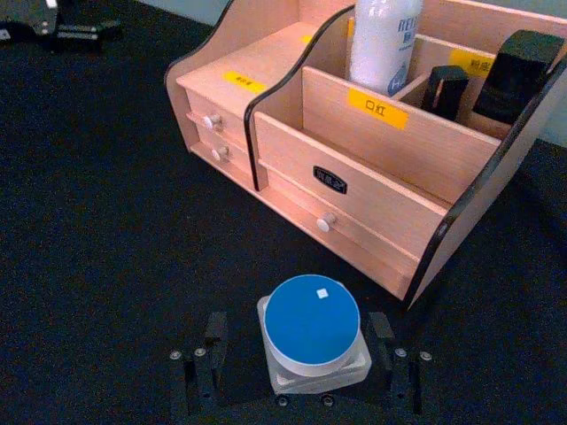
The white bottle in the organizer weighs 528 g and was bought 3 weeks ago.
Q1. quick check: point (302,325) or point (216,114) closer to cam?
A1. Point (302,325)

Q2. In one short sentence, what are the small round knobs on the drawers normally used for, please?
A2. They are used for pulling the drawers open.

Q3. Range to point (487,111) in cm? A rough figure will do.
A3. Roughly 22 centimeters

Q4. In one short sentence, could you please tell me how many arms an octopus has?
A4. An octopus has eight arms.

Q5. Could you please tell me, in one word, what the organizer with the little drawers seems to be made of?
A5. Wood

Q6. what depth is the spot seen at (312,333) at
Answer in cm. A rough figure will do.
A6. Roughly 18 centimeters

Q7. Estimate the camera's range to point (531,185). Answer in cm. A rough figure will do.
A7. Roughly 32 centimeters

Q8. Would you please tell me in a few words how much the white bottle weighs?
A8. It weighs 528 g.

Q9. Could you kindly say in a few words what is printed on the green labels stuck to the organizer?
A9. The labels are yellow, with dark characters.

